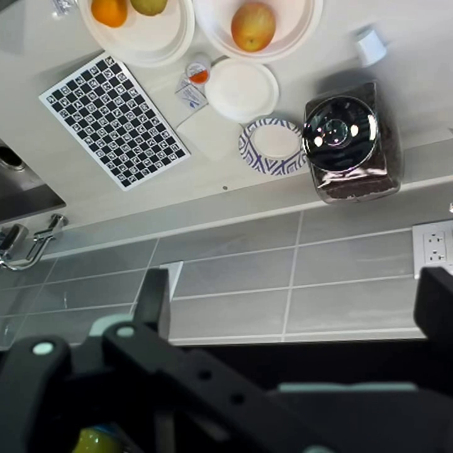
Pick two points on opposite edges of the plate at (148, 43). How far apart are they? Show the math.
True size ≈ 19.5 cm
Edges: (90, 33), (194, 33)
Size in the image = 194 - 90 = 104 px
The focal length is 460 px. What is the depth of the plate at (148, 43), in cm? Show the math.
Distance from the camera = focal length × true size / size in the image = 460 × 19.5 / 104 = 86.2 cm
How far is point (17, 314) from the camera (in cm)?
126.8
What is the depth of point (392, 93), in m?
0.866
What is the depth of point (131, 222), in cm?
126.3
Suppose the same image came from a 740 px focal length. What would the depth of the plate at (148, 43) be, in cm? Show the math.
Distance from the camera = focal length × true size / size in the image = 740 × 19.5 / 104 = 138.8 cm
